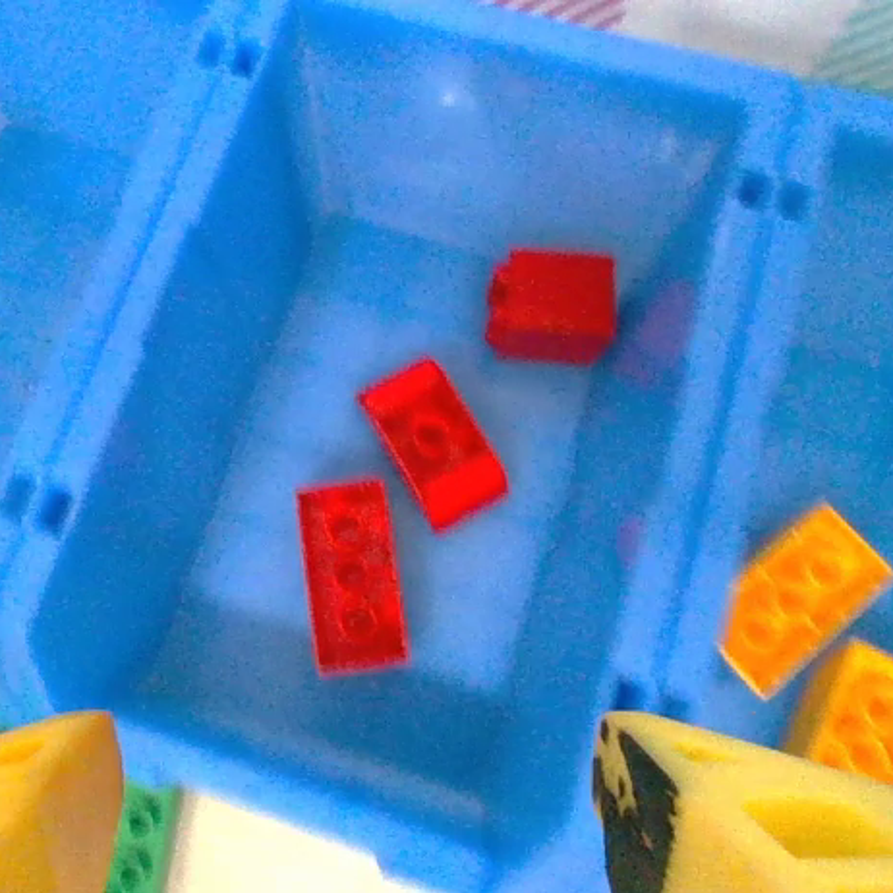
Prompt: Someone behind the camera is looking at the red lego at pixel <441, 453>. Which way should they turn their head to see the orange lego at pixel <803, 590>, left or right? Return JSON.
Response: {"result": "right"}

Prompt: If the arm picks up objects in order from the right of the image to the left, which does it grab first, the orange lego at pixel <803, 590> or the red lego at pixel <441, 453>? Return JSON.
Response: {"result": "the orange lego"}

